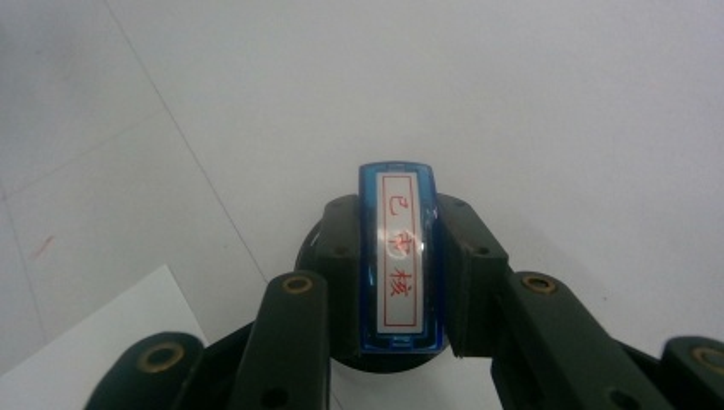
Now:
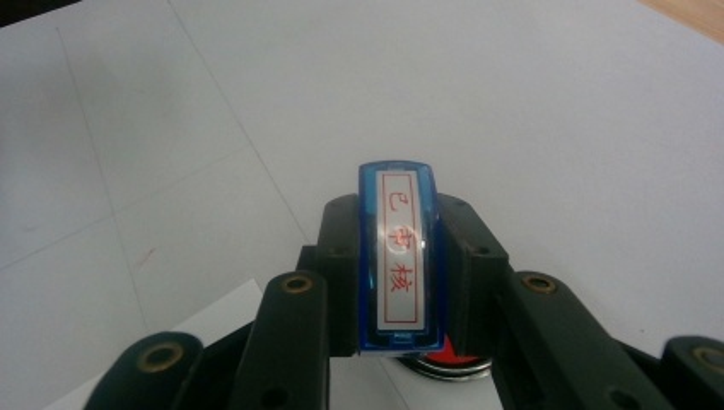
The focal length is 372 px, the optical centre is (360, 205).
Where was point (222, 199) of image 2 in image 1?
[132, 173]
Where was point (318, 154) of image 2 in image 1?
[242, 116]
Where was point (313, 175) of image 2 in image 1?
[236, 140]
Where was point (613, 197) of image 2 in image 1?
[578, 148]
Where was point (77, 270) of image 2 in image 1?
out of view
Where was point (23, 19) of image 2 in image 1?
out of view
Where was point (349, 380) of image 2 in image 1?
hidden
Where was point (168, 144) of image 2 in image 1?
[70, 113]
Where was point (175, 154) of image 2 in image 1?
[78, 124]
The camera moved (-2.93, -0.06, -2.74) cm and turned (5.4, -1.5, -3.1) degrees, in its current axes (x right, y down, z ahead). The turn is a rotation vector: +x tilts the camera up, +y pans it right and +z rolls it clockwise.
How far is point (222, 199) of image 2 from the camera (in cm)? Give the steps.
Match in image 1: (132, 173)
Lens distortion: small
Without the rotation = (132, 173) rotated by (-5.4, 1.5, 3.1) degrees = (147, 197)
Disparity in x = 147 - 222 = -75 px
Pixels from centre = 147 - 360 = -213 px
Depth = (focal length * move right - pixels from centre * move ahead) / disparity = (372 * (-2.93) - (-213) * (-2.74)) / (-75) = (-1089.96 - 583.62) / (-75) = -1673.58 / (-75) = 22.3 cm
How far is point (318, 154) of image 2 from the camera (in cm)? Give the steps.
Match in image 1: (242, 116)
Lens distortion: small
Without the rotation = (242, 116) rotated by (-5.4, 1.5, 3.1) degrees = (259, 147)
Disparity in x = 259 - 318 = -59 px
Pixels from centre = 259 - 360 = -101 px
Depth = (focal length * move right - pixels from centre * move ahead) / disparity = (372 * (-2.93) - (-101) * (-2.74)) / (-59) = (-1089.96 - 276.74) / (-59) = -1366.7 / (-59) = 23.2 cm
